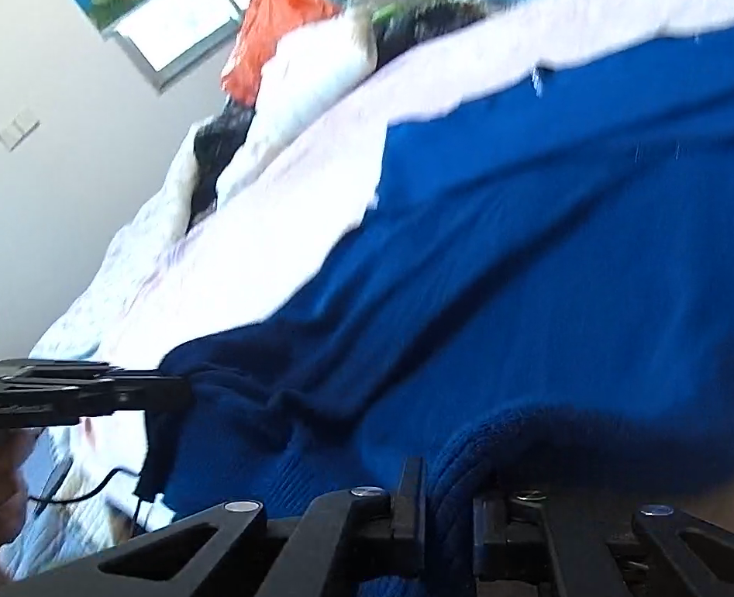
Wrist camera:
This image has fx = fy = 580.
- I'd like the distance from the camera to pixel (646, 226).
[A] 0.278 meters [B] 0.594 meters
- A
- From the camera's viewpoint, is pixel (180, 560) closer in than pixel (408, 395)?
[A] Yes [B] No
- A
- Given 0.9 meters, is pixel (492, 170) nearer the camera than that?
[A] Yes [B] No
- A
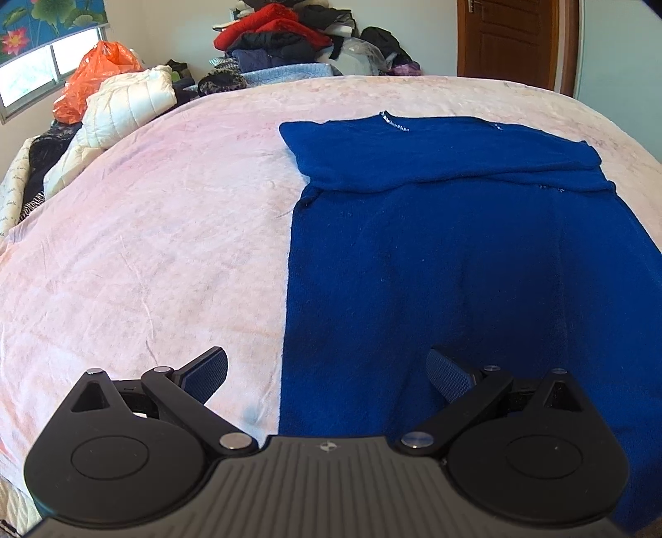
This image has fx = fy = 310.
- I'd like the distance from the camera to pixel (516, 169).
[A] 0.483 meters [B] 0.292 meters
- B
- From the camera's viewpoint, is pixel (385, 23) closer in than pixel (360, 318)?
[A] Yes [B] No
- B
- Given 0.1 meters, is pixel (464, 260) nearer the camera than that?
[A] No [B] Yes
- A
